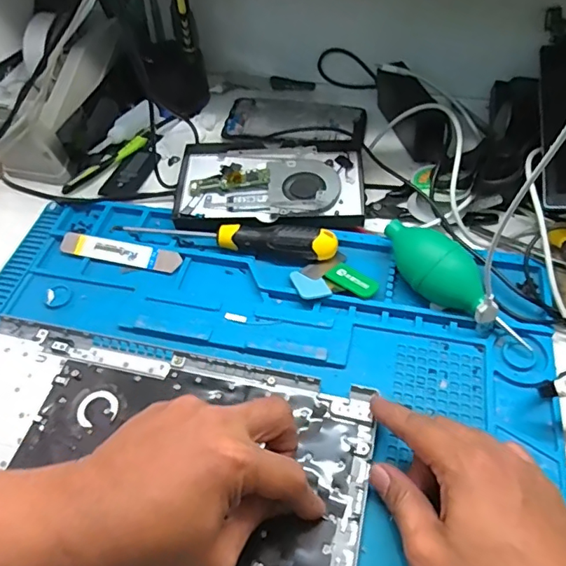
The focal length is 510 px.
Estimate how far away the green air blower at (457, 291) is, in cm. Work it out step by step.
Opposite edges: (392, 250), (530, 347)
Actual span parallel to the image plane ≈ 13.5 cm
Apparent span = √((530 - 392)² + (347 - 250)²) = 169 px
Distance from the camera = focal length × actual span / apparent span = 510 × 13.5 / 169 = 40.7 cm
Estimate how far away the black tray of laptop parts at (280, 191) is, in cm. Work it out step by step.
Opposite edges: (177, 187), (364, 184)
Actual span parallel to the image plane ≈ 18.3 cm
Apparent span = √((364 - 177)² + (187 - 184)²) = 187 px
Distance from the camera = focal length × actual span / apparent span = 510 × 18.3 / 187 = 49.9 cm
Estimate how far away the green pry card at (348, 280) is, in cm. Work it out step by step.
Opposite edges: (330, 268), (375, 294)
Actual span parallel to the image plane ≈ 4.4 cm
Apparent span = √((375 - 330)² + (294 - 268)²) = 52 px
Distance from the camera = focal length × actual span / apparent span = 510 × 4.4 / 52 = 43.2 cm
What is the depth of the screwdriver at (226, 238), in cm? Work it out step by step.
Opposite edges: (116, 226), (336, 253)
Actual span parallel to the image plane ≈ 20.2 cm
Apparent span = √((336 - 116)² + (253 - 226)²) = 222 px
Distance from the camera = focal length × actual span / apparent span = 510 × 20.2 / 222 = 46.4 cm
